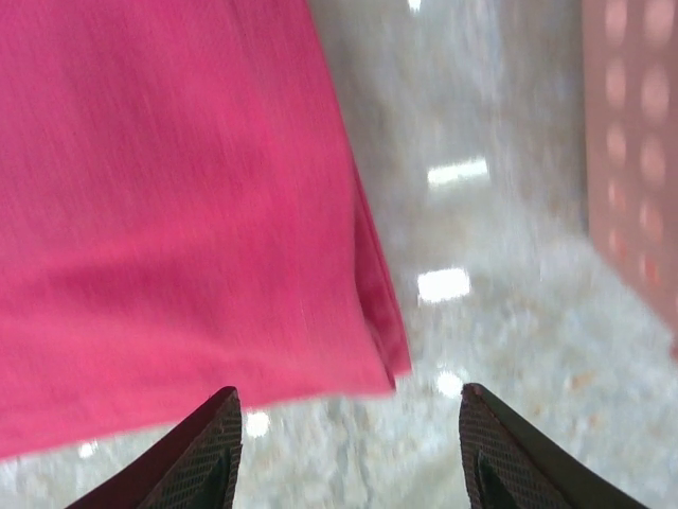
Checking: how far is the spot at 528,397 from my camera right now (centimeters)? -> It's about 18.0 cm away.
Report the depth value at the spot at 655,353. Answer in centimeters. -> Approximately 16.7 cm.
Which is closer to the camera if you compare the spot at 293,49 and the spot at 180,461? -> The spot at 180,461 is nearer.
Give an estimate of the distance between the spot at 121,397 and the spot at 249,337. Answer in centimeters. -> Just about 7.4 cm.
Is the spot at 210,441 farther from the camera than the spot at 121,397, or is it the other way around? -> The spot at 121,397 is further away.
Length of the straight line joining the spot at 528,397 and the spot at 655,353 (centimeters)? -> 5.3 cm
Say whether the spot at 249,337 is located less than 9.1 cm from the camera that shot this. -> no
